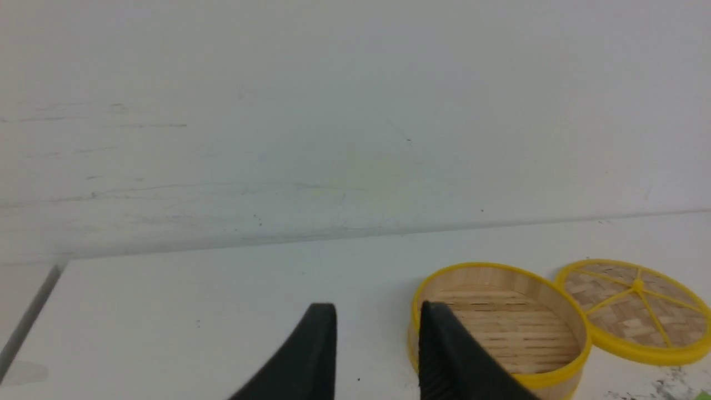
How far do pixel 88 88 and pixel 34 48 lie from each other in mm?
77

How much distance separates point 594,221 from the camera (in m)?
0.98

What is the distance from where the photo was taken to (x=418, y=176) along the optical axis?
0.86 m

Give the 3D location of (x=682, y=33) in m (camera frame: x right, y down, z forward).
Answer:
(0.522, -0.280, 0.811)

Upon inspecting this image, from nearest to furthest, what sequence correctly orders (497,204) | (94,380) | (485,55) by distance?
(94,380), (485,55), (497,204)

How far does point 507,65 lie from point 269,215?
45.4 centimetres

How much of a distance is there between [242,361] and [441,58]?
20.25 inches

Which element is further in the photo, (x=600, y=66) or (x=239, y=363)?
(x=600, y=66)

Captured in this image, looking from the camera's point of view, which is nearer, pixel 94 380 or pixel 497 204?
pixel 94 380

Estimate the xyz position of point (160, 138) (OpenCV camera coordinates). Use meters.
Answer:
(-0.292, -0.100, 0.740)

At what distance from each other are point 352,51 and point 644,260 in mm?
606

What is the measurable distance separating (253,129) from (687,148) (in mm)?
787

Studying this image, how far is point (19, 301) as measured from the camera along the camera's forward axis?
731mm

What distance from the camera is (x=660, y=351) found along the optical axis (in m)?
0.63

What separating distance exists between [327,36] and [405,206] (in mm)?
327

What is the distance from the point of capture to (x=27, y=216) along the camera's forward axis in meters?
0.77

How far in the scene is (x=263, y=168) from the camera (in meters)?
0.80

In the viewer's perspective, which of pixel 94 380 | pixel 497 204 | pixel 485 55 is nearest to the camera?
pixel 94 380

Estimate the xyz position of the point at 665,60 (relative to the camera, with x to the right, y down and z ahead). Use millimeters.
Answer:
(506, -241, 831)

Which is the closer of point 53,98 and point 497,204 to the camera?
point 53,98

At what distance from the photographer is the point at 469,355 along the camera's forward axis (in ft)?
0.29

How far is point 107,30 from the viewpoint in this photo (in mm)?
658

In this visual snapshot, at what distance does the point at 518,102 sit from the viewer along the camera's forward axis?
821 millimetres
